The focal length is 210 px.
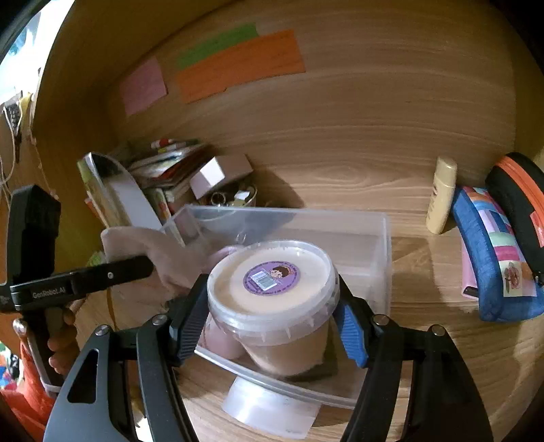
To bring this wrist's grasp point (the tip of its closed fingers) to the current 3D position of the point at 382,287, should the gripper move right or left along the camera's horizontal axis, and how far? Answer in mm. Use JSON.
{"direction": "right", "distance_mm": 79}

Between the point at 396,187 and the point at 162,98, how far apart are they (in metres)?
0.420

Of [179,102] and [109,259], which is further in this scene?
[179,102]

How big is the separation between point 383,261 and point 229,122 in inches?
11.19

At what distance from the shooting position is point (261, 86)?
0.242 metres

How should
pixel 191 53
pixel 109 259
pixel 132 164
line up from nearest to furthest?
pixel 109 259
pixel 191 53
pixel 132 164

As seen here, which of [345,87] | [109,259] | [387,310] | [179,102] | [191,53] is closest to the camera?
[387,310]

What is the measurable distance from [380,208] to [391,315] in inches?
6.81

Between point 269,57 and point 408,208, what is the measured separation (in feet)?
0.957

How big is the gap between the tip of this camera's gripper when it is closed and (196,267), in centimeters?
8.7

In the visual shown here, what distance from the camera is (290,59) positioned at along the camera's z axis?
203mm

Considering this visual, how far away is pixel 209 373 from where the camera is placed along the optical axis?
16.3 centimetres

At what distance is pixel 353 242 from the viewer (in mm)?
207

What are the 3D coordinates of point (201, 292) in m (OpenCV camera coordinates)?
(-0.033, 0.033, 0.097)

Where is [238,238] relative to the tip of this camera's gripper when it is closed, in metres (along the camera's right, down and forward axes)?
(-0.041, -0.020, 0.154)

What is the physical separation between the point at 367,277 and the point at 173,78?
416mm

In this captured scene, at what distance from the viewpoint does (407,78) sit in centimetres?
16.2

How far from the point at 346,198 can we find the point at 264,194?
0.138 m

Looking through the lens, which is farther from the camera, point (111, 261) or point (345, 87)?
point (345, 87)

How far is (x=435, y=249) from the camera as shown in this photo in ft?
0.676

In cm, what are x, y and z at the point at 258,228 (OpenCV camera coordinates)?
(-1.2, 0.4, 25.3)

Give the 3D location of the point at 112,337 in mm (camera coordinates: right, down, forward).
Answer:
(-65, 46, 60)

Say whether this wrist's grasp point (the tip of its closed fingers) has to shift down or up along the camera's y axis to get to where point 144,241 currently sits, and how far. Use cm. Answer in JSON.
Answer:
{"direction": "up", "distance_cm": 2.4}

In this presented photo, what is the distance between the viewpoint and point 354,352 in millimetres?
68

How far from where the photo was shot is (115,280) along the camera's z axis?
0.130 m

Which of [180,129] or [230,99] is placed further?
[180,129]

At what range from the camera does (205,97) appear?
27.7 centimetres
